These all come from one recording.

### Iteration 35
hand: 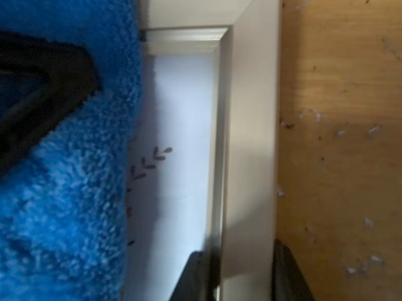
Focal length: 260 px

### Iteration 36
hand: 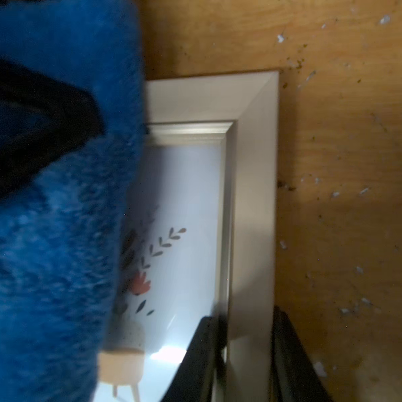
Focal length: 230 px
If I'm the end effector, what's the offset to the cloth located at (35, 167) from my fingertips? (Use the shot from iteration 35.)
Left 6.1cm, up 4.1cm and forward 0.0cm
